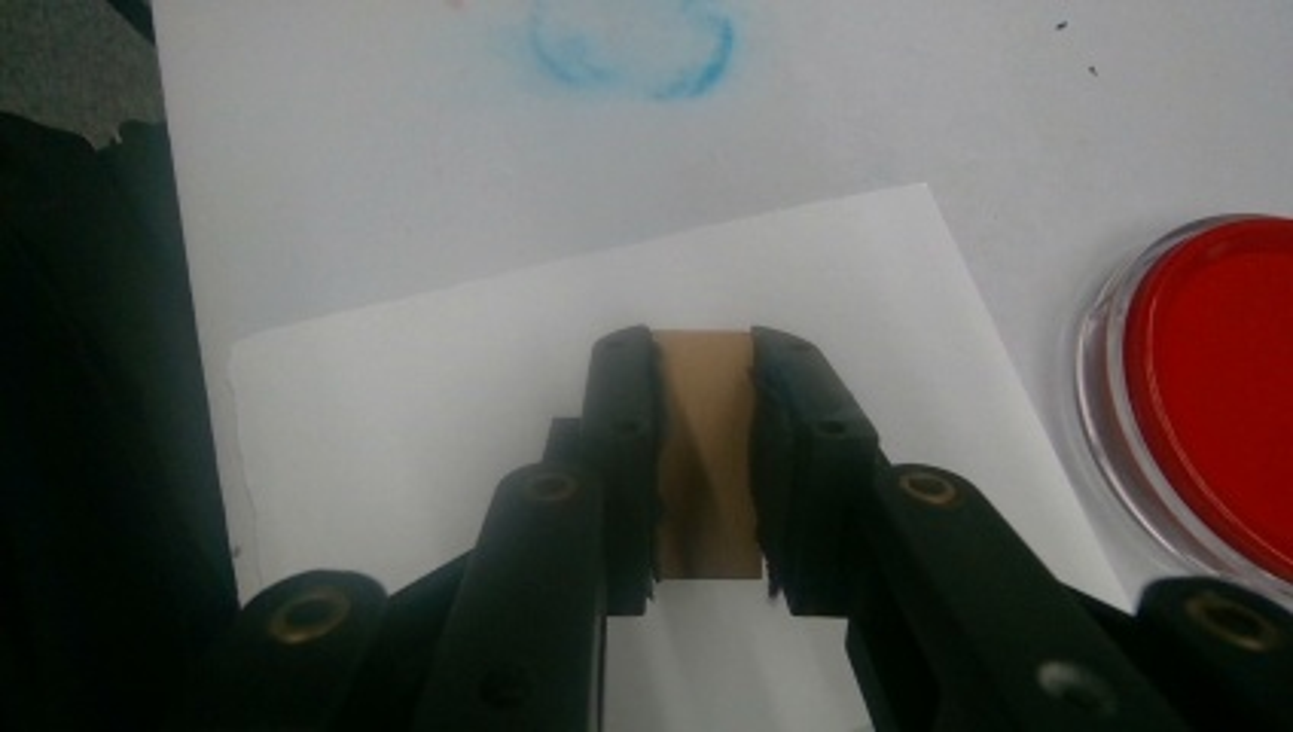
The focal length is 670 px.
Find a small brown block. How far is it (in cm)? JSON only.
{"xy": [705, 544], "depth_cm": 9.6}
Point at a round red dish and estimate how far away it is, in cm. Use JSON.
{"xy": [1209, 312], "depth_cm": 13.1}
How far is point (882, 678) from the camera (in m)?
0.07
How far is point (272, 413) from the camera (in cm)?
12.6
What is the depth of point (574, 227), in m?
0.14
